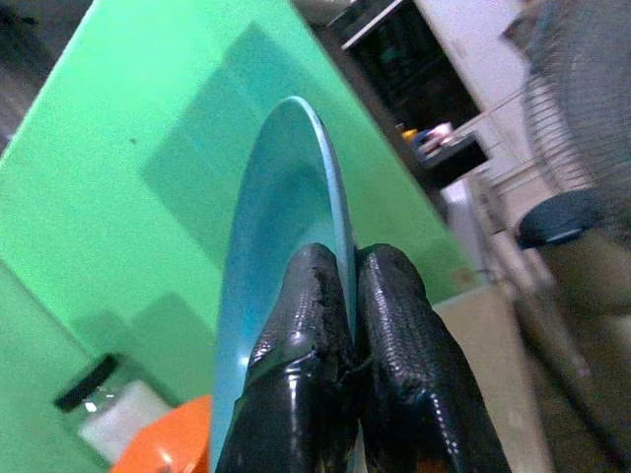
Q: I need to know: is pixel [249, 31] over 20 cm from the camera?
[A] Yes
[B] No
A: A
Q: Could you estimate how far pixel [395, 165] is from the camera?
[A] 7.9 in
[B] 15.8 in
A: B
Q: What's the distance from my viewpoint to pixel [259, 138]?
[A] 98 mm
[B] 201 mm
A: B
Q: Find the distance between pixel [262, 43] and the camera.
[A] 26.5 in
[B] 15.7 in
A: B
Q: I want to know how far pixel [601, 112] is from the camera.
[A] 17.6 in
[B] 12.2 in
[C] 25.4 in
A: A
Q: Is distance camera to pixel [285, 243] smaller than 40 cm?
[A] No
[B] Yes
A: B
